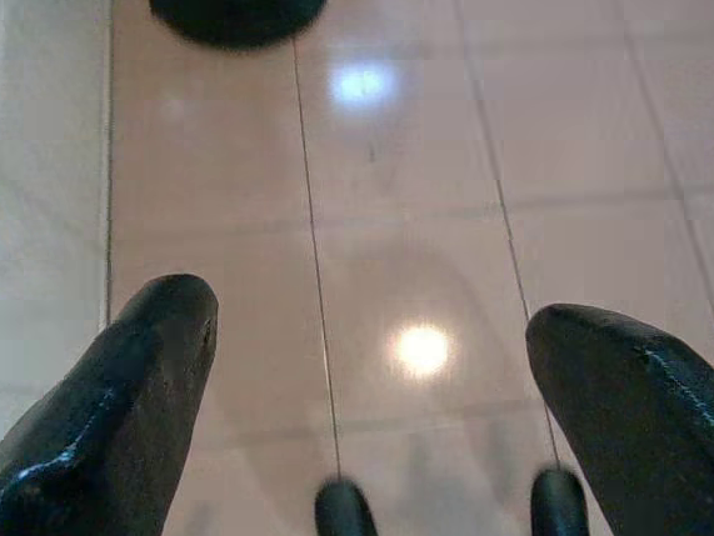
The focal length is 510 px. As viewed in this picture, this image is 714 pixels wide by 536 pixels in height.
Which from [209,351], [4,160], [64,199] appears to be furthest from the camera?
[64,199]

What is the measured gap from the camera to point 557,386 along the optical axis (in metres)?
0.094

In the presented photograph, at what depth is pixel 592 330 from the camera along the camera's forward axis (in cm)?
8.4

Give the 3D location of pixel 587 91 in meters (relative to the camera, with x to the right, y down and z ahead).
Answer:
(0.378, -0.290, 0.848)

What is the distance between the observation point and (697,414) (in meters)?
0.062

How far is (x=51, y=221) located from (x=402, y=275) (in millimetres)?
433

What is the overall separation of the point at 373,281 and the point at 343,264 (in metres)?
0.049

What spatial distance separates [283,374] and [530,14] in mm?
726

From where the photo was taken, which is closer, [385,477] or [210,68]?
[385,477]

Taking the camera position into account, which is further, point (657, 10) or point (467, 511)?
point (657, 10)

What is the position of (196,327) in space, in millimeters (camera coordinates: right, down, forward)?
(-28, 11, 89)

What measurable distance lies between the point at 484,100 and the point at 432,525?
631mm

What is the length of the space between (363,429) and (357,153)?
15.91 inches

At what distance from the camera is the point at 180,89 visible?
0.810 metres

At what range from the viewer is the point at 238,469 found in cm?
62.7

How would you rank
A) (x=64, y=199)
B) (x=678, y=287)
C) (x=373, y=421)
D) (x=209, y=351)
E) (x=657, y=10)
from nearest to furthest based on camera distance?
(x=209, y=351), (x=64, y=199), (x=373, y=421), (x=678, y=287), (x=657, y=10)

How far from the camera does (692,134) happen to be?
0.843 meters

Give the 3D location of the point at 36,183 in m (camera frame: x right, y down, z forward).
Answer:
(-0.322, -0.086, 0.507)

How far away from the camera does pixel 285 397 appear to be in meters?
0.658

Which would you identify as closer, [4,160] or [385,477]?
[4,160]

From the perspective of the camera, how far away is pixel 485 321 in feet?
2.320

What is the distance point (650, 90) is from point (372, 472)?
0.760m

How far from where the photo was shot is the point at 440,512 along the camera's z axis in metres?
0.627
